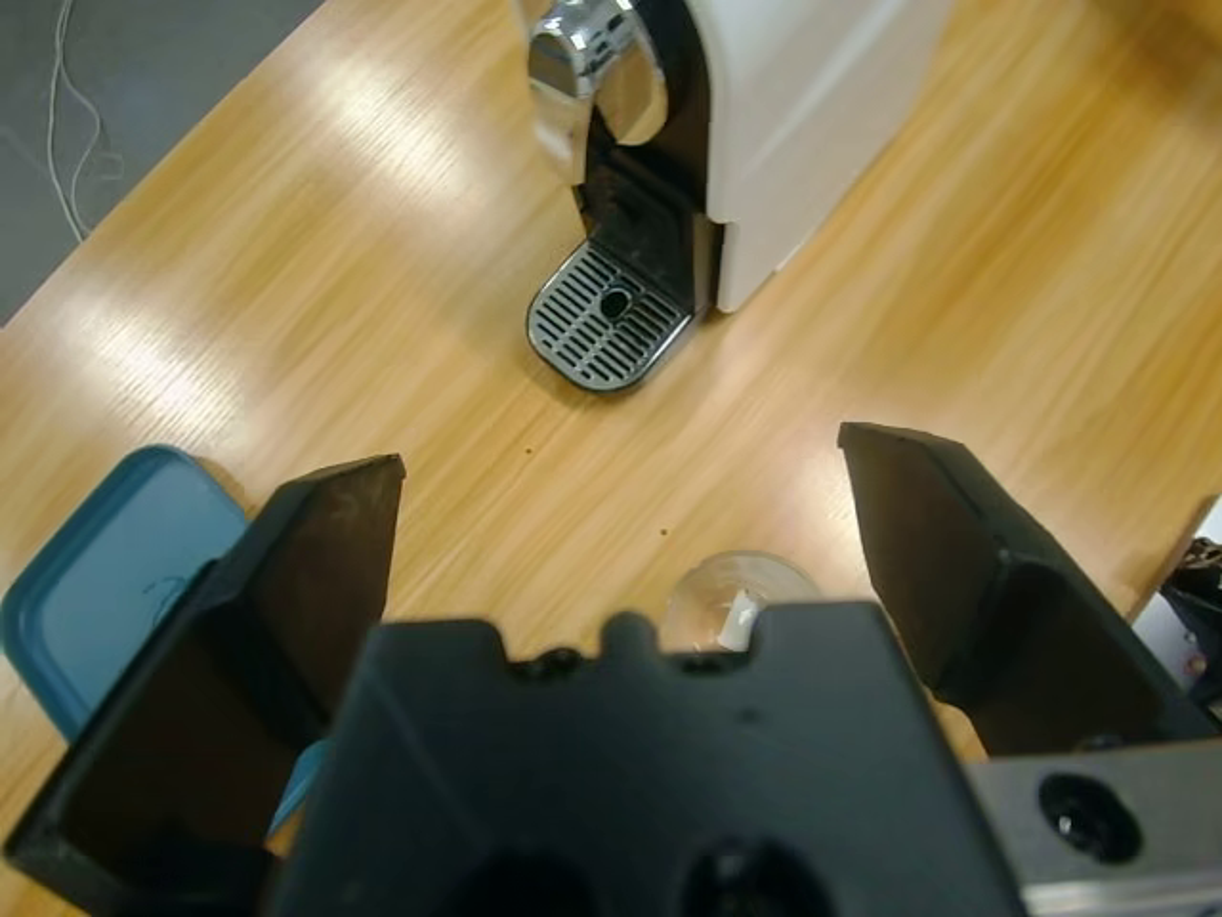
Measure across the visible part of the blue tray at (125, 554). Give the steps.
True size: about 17.7 cm
Opposite edges: (25, 683), (201, 469)
Apparent size = sqrt((201 - 25)^2 + (683 - 469)^2) = 277 px
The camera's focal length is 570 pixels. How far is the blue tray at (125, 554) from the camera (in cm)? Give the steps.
Depth = focal length * true size / apparent size = 570 * 17.7 / 277 = 36.4 cm
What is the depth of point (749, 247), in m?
0.294
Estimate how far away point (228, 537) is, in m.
0.359
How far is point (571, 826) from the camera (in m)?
0.041
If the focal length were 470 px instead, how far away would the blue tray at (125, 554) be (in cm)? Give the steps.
Depth = focal length * true size / apparent size = 470 * 17.7 / 277 = 30.0 cm
